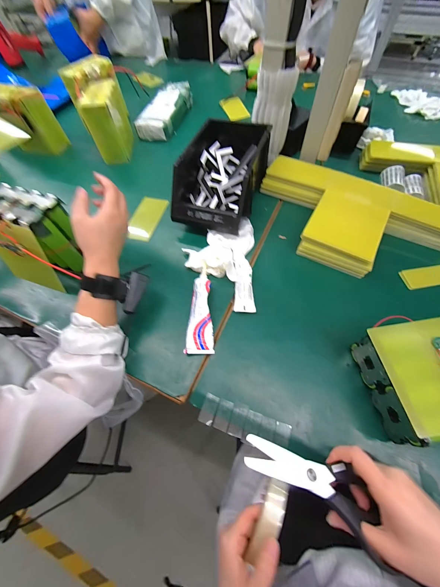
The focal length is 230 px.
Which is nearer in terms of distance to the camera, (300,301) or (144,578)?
(300,301)

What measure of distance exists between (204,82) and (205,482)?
1.623 m

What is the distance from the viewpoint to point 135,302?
0.389m

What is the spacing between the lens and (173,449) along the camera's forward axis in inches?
38.34

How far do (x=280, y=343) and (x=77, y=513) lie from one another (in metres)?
0.978

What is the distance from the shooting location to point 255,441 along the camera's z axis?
0.769ft

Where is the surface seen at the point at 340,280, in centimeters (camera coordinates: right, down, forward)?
(23.8, -2.6, 44.8)

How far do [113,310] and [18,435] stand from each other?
0.187 m

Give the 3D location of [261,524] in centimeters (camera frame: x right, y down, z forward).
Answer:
(4.9, 27.5, 27.1)

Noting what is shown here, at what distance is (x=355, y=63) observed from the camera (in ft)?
1.329

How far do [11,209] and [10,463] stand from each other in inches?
14.46

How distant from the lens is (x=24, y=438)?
0.852ft

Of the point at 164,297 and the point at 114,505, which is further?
the point at 114,505

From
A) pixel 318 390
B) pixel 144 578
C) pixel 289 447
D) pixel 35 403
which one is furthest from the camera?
pixel 144 578

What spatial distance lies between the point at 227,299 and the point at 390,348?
0.265 meters

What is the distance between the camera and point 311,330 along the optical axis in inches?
15.48

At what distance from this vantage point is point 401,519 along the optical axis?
0.205 metres

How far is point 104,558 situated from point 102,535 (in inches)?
2.53

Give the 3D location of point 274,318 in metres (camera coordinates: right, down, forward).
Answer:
(0.097, 0.044, 0.405)

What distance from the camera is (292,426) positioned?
1.089ft

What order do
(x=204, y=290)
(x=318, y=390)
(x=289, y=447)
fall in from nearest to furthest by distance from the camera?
1. (x=289, y=447)
2. (x=318, y=390)
3. (x=204, y=290)

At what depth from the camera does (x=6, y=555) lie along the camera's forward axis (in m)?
0.554

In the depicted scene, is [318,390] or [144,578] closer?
[318,390]
